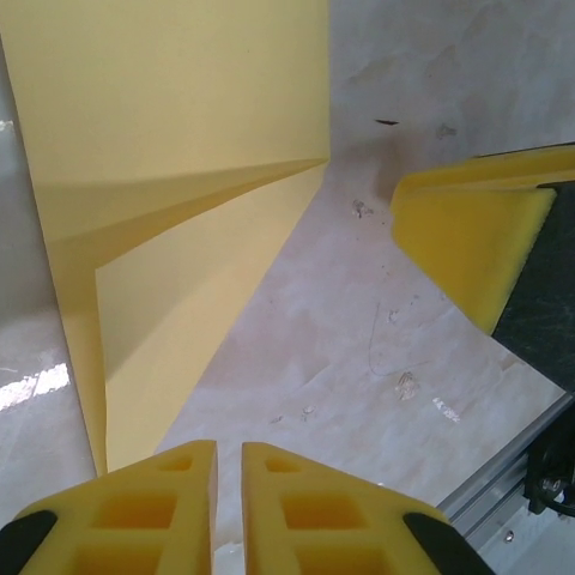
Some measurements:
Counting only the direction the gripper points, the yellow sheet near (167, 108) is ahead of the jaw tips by 6.4 cm.
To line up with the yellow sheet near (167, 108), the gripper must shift left.
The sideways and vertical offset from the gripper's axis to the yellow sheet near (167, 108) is 1.7 cm left and 6.1 cm up.
